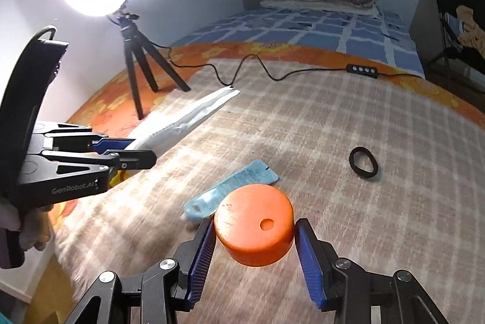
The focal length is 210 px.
A gripper closing on the orange cap @ x=255, y=224 needs an opening of about forty-three millimetres.
Comparing the orange cap @ x=255, y=224 with the small tripod @ x=139, y=53, the nearer to the camera is the orange cap.
Along the camera's viewing axis, the blanket @ x=363, y=233 is one hundred seventy-seven millimetres out.
